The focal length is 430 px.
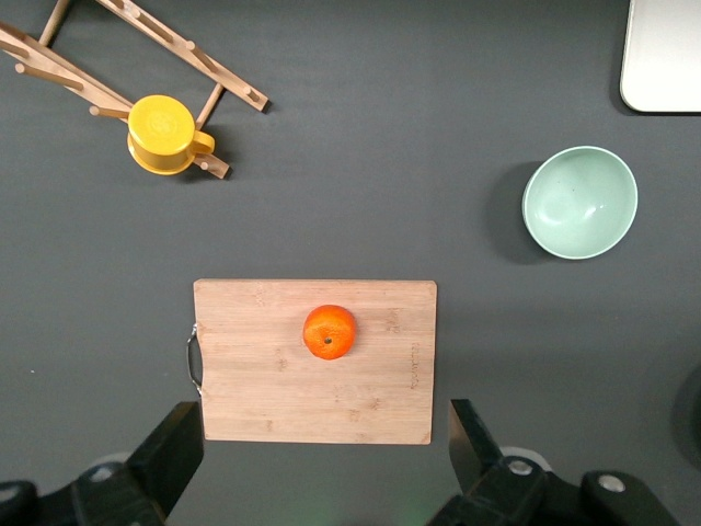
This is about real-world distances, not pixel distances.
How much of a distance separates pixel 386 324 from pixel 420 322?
4.6cm

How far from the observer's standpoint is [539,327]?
590mm

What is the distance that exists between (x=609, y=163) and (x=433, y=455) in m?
0.462

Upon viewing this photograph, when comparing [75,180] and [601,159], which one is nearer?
[601,159]

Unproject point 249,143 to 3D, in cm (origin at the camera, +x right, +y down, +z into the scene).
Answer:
(-13.9, -16.5, 56.0)

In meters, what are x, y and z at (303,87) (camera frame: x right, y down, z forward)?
(-0.065, -0.233, 0.546)

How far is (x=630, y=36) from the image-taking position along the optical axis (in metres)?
0.523

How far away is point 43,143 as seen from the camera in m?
0.568

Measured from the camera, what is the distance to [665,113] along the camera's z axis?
1.767 ft

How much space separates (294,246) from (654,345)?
0.522 m

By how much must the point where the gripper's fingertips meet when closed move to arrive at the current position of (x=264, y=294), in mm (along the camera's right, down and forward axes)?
(-112, -26, 420)

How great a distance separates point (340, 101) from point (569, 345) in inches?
18.05

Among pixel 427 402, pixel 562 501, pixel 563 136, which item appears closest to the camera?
pixel 562 501

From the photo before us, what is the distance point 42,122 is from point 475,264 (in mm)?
614

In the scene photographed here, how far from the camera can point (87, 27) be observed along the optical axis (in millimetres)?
542

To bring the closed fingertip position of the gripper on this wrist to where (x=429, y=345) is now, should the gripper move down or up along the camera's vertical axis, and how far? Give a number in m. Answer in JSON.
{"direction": "down", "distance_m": 0.046}

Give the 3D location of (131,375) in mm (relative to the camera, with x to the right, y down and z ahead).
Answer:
(-326, 158, 620)

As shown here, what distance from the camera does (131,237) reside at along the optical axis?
58.5 centimetres

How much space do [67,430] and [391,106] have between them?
669 mm

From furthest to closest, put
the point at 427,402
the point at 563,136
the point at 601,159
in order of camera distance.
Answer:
the point at 427,402 > the point at 563,136 > the point at 601,159

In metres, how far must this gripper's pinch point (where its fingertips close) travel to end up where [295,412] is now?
0.478

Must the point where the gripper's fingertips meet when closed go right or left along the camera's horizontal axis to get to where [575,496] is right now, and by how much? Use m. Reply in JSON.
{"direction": "right", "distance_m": 0.063}

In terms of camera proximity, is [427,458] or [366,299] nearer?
[366,299]

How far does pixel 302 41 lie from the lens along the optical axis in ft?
1.762

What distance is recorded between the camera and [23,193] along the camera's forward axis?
0.580 meters

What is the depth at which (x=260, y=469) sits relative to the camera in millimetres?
640

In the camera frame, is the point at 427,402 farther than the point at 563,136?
Yes
